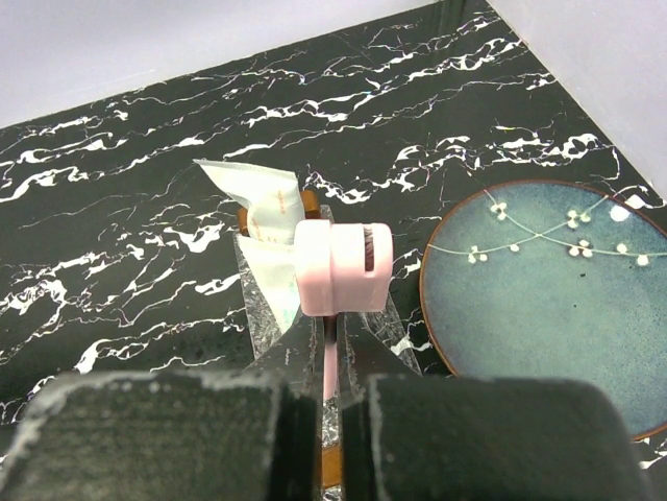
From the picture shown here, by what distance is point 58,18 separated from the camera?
0.443m

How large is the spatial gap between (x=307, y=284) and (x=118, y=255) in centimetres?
35.8

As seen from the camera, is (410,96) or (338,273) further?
(410,96)

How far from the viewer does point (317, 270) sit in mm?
86

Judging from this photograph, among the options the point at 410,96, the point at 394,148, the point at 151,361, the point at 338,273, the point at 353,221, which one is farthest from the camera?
the point at 410,96

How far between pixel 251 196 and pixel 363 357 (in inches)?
4.85

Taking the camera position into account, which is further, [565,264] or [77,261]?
[77,261]

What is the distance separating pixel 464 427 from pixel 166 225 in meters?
0.406

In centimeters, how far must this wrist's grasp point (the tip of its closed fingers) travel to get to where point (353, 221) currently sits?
24.0

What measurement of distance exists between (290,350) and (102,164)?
437 mm

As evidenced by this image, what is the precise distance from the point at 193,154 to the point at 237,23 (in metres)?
0.193

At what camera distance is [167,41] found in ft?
1.623

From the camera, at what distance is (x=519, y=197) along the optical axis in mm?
357

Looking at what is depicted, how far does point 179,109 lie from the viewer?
468mm

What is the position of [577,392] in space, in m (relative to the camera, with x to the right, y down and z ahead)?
(0.020, 0.012, 0.034)

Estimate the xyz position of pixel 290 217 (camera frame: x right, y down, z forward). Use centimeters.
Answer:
(-2.4, -1.9, 20.8)

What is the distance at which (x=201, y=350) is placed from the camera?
0.337 metres

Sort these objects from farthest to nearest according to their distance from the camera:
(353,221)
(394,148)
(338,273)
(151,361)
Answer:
1. (394,148)
2. (353,221)
3. (151,361)
4. (338,273)

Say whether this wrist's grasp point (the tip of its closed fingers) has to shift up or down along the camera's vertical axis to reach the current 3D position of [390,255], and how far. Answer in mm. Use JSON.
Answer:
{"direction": "up", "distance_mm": 19}

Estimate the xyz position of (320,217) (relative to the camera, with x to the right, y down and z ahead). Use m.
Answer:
(-0.013, -0.027, 0.299)

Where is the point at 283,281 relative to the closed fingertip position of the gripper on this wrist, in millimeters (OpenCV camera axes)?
(-24, -7, 48)

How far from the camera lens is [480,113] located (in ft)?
1.421

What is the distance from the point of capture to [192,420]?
1.26 inches

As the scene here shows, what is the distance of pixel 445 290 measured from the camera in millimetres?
328

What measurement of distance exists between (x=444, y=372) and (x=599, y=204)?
19.7 centimetres

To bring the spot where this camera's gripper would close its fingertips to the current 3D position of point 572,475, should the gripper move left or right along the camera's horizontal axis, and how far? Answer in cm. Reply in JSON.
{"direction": "right", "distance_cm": 1.9}

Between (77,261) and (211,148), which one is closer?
(77,261)
